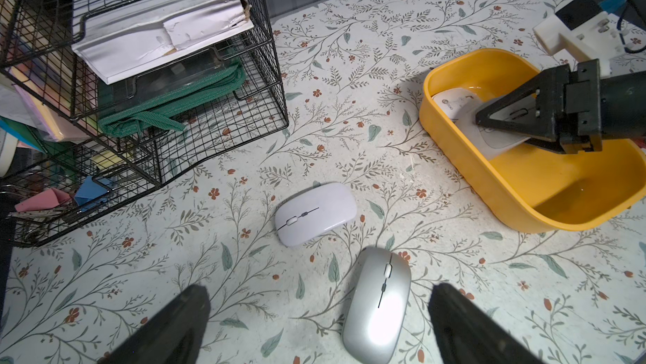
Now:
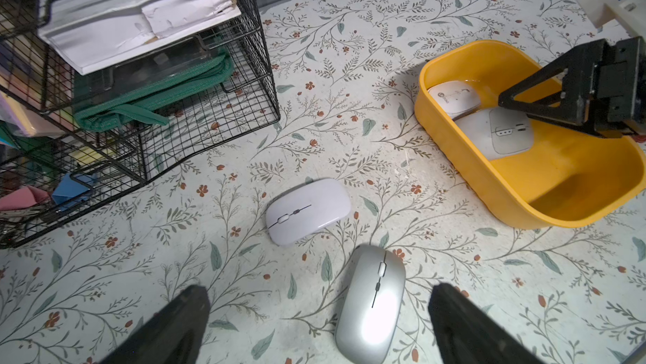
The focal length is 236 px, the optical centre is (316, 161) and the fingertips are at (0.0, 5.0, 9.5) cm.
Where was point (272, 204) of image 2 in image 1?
[281, 207]
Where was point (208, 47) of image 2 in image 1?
[222, 58]
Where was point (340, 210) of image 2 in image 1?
[346, 213]
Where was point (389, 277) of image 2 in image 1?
[395, 278]
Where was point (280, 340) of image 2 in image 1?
[289, 339]
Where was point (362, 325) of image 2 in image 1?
[369, 325]
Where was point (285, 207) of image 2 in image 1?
[294, 209]
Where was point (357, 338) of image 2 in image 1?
[364, 338]
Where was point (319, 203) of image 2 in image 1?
[327, 206]
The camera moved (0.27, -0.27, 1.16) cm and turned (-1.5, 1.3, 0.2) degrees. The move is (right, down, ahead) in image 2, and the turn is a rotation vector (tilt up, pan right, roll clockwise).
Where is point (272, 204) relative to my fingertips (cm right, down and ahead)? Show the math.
Same point in image 1: (281, 207)
Lens distortion: small
Corrected for the turn = (281, 207) rotated by (1.5, -1.3, -0.2) degrees = (276, 201)
Disparity in x = 276 - 272 = 4 px, too small to triangulate
Estimated depth ≈ 30.7 cm
Right of the camera ≈ -5.7 cm
Down from the camera ≈ 5.3 cm
From the fingertips = (right, down, depth) - fingertips = (-5.7, 5.3, 30.7) - (0.0, 5.0, 9.5) = (-5.7, 0.3, 21.2) cm
Between the fingers? no
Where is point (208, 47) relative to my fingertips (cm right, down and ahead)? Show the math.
Same point in image 1: (222, 58)
Lens distortion: small
Corrected for the turn = (222, 58) rotated by (1.5, -1.3, -0.2) degrees = (214, 50)
Disparity in x = 214 - 208 = 6 px, too small to triangulate
Estimated depth ≈ 24.5 cm
Right of the camera ≈ -11.3 cm
Down from the camera ≈ -11.0 cm
From the fingertips = (right, down, depth) - fingertips = (-11.3, -11.0, 24.5) - (0.0, 5.0, 9.5) = (-11.3, -16.0, 15.0) cm
Between the fingers? no
